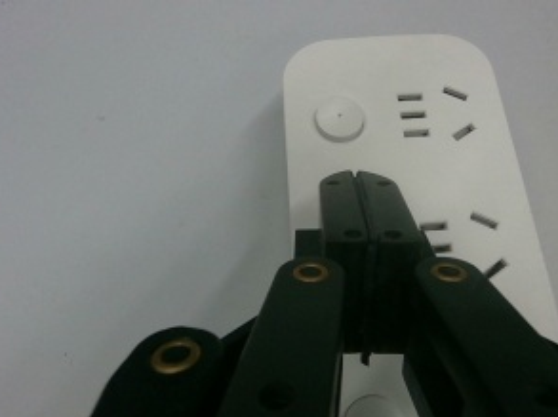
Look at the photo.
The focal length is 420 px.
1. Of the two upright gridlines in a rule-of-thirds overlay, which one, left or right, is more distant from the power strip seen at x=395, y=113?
left
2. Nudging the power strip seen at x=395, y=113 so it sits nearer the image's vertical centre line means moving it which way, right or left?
left
